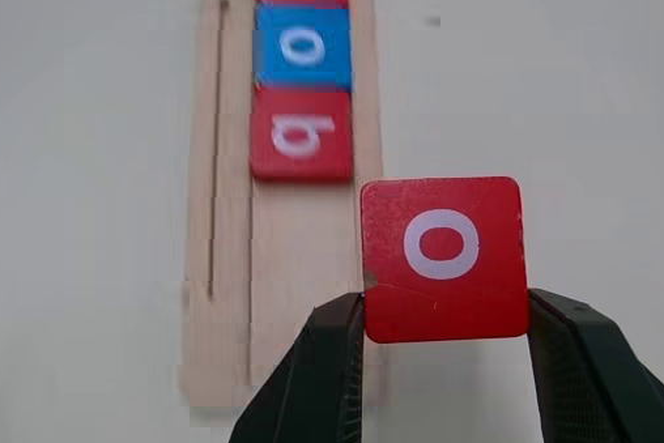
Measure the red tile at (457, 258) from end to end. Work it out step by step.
Physical size ~ 2.9 cm
Edge pixels: (364, 262), (523, 256)
Size in pixels = sqrt((523 - 364)**2 + (262 - 256)**2) = 159 px
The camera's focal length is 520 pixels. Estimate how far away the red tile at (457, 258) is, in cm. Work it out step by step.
Distance = focal length * physical size / size in pixels = 520 * 2.9 / 159 = 9.5 cm
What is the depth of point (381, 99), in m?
0.185
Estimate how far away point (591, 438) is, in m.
0.068
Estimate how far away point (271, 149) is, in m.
0.166
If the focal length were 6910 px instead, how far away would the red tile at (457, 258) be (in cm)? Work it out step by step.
Distance = focal length * physical size / size in pixels = 6910 * 2.9 / 159 = 126.0 cm
